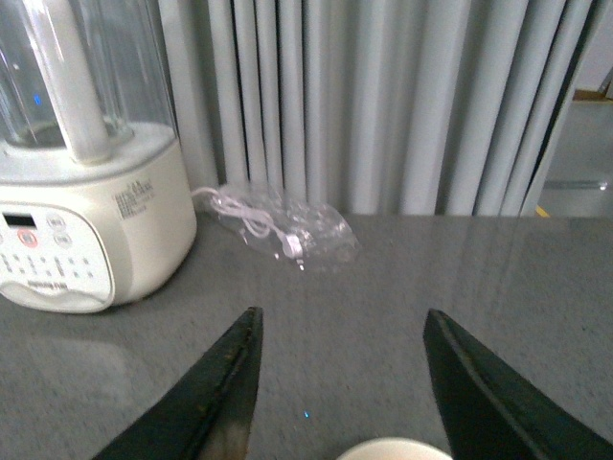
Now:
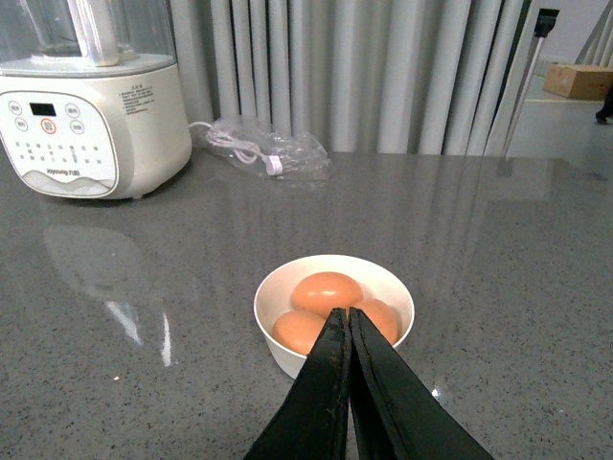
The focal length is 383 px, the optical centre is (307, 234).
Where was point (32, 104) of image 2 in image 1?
[6, 216]
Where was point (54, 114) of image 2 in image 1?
[33, 226]
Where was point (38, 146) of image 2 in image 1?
[16, 258]
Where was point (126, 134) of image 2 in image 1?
[123, 242]
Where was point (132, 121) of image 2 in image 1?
[129, 225]
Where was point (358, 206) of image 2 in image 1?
[395, 305]
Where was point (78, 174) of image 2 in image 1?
[65, 288]
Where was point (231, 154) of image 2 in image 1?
[241, 227]
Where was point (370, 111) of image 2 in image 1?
[393, 168]
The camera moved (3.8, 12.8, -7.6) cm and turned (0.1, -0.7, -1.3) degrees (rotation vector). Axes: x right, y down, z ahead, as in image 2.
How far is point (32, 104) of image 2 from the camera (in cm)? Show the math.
In image 1: (6, 216)
Lens distortion: small
With the camera's turn undone = (6, 216) rotated by (-0.1, 0.7, 1.3) degrees = (14, 210)
Shift in y = 210 − 104 = 106 px
Pixels from centre = 210 − 234 = -24 px
Depth = (focal length × move down − pixels from centre × move ahead) / shift = (383 × 12.8 − (-24) × (-7.6)) / 106 = (4902.4 − 182.4) / 106 = 4720 / 106 = 44.5 cm
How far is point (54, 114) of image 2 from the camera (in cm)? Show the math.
In image 1: (33, 226)
Lens distortion: small
With the camera's turn undone = (33, 226) rotated by (-0.1, 0.7, 1.3) degrees = (40, 221)
Shift in y = 221 − 114 = 107 px
Pixels from centre = 221 − 234 = -13 px
Depth = (focal length × move down − pixels from centre × move ahead) / shift = (383 × 12.8 − (-13) × (-7.6)) / 107 = (4902.4 − 98.8) / 107 = 4803.6 / 107 = 44.9 cm
